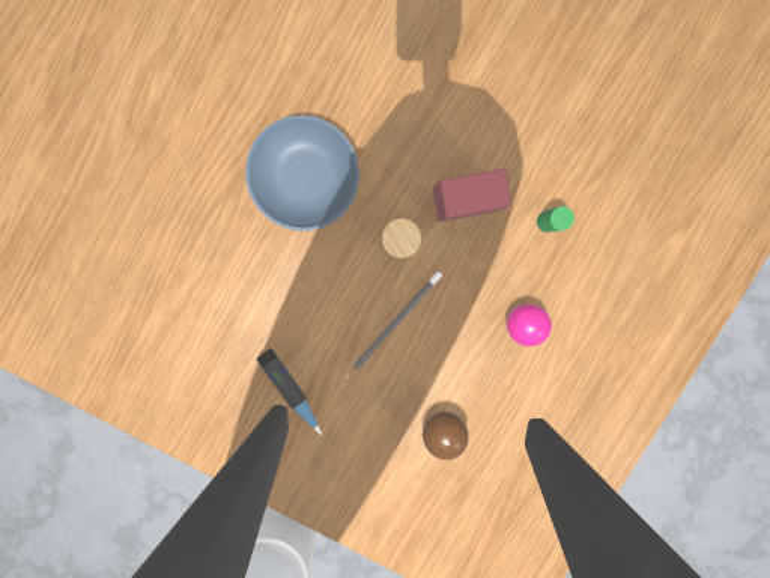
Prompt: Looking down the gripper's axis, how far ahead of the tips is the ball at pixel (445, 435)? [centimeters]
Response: about 21.9 cm

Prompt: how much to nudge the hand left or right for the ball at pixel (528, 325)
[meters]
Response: right 0.128 m

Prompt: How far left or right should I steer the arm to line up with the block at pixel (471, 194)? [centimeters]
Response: right 6.9 cm

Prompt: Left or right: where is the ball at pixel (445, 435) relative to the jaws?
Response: right

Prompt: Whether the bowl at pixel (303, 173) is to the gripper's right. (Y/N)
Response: N

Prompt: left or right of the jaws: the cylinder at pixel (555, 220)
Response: right

